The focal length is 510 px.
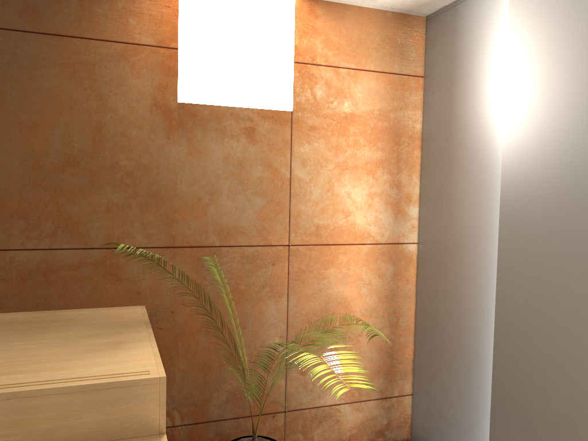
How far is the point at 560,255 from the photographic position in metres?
1.95

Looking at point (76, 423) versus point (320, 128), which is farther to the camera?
point (320, 128)

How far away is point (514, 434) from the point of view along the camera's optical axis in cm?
214

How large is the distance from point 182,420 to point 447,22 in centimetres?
252

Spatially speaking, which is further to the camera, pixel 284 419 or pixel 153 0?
pixel 284 419

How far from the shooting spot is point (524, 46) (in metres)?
2.08

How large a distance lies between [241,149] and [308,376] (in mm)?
1296

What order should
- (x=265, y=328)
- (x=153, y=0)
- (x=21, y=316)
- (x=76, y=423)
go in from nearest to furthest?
(x=76, y=423), (x=21, y=316), (x=153, y=0), (x=265, y=328)

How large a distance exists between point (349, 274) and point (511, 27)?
4.81 ft

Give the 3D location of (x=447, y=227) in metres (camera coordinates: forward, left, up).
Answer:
(2.75, -0.83, -0.04)

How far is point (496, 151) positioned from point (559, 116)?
0.45 m

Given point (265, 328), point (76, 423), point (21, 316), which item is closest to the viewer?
point (76, 423)

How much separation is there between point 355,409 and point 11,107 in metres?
2.37

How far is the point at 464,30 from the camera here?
262cm

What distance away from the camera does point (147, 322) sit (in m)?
2.19

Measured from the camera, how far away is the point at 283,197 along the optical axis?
2714mm

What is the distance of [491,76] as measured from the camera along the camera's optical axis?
7.98 feet

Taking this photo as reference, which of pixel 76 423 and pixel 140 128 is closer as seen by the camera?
pixel 76 423

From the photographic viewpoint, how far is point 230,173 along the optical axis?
103 inches

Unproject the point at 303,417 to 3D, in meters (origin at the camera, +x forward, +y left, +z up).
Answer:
(2.83, -0.05, -1.09)

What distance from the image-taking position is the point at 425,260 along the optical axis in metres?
2.93

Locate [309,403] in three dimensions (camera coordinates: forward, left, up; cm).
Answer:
(284, -8, -102)

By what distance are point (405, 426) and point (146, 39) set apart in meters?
2.60
